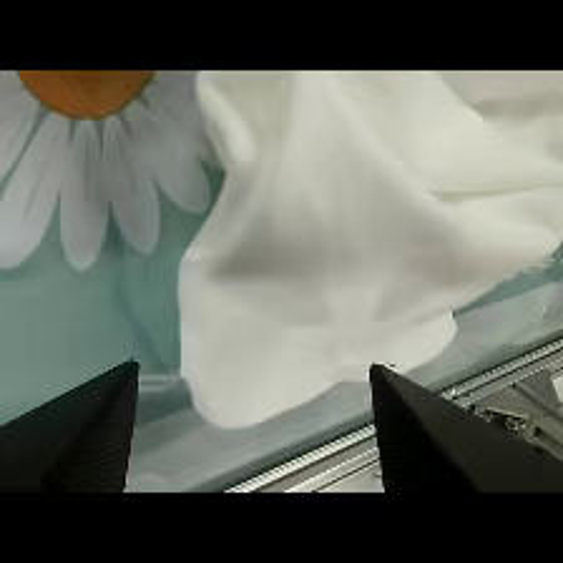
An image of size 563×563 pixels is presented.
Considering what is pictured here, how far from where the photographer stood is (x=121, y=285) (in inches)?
7.60

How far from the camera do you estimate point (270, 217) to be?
0.213 meters

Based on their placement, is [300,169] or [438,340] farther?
[438,340]

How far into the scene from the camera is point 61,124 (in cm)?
15.7

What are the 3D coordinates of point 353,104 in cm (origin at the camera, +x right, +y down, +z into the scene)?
(3.1, -6.5, 20.9)

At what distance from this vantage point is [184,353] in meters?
0.223

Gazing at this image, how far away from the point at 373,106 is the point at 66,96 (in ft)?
0.360

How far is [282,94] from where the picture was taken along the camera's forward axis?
7.52 inches

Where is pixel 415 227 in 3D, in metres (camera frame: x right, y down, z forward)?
(0.065, -0.027, 0.256)

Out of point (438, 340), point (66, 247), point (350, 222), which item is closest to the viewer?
point (66, 247)

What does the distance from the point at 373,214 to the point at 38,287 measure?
5.16 inches

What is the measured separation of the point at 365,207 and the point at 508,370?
21.6cm

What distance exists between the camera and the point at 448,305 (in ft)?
0.996

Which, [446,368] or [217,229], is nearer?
[217,229]

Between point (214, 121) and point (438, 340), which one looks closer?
point (214, 121)

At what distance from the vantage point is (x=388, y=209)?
9.61 inches

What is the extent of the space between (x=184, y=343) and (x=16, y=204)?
0.082 m

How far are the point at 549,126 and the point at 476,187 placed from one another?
50 mm

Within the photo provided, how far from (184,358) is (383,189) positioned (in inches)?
3.96

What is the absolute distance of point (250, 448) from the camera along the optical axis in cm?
28.0

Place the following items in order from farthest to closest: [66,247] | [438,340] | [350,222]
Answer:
[438,340]
[350,222]
[66,247]

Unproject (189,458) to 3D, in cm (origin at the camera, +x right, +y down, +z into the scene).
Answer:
(-3.1, 7.2, 25.8)

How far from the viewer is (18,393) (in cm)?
19.1
